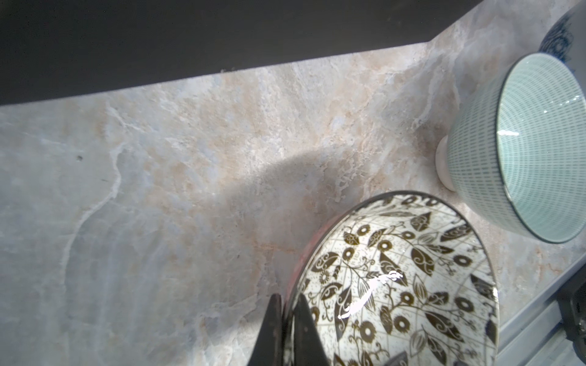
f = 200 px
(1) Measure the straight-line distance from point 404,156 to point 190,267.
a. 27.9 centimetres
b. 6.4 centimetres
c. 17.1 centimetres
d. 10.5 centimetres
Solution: c. 17.1 centimetres
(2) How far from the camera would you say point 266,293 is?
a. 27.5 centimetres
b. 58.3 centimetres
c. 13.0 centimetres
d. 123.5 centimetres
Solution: c. 13.0 centimetres
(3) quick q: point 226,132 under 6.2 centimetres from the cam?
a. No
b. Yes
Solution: a. No
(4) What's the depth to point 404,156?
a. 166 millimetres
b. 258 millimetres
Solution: a. 166 millimetres
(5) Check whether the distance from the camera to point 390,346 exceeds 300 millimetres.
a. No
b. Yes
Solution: a. No
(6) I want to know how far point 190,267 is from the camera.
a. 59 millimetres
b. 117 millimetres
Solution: b. 117 millimetres
